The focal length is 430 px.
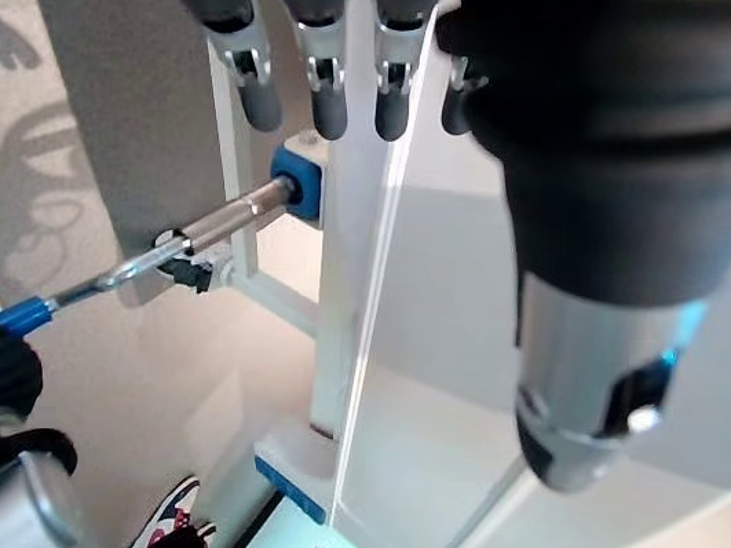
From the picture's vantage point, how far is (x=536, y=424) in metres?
0.085

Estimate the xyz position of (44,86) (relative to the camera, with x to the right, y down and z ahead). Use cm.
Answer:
(-33.7, -19.8, 46.0)

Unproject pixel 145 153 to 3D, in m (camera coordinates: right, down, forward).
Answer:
(-0.287, -0.158, 0.569)

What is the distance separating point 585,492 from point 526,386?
0.167 metres

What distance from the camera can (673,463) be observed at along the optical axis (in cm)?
17.2

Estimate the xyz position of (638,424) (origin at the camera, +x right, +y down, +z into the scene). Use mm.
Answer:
(48, 26, 74)

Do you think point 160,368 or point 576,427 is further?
point 160,368

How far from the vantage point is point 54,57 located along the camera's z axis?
1.489ft

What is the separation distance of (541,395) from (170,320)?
764mm

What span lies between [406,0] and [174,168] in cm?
57.6

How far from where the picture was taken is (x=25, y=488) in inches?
7.55

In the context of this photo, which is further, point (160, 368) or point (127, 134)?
point (160, 368)

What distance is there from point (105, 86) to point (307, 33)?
1.538 feet

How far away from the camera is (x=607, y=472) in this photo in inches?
7.62

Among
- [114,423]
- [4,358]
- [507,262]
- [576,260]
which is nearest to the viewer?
[576,260]

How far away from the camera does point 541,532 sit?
24.0 cm

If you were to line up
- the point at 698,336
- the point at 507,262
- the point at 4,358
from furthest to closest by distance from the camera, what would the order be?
1. the point at 4,358
2. the point at 507,262
3. the point at 698,336

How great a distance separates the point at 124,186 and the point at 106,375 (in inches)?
12.76

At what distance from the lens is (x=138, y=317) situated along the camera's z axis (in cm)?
69.5

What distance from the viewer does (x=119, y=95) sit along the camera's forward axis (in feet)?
1.686

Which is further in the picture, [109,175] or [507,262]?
[109,175]

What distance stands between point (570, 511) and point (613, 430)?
0.182 meters

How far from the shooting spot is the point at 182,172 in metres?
0.624
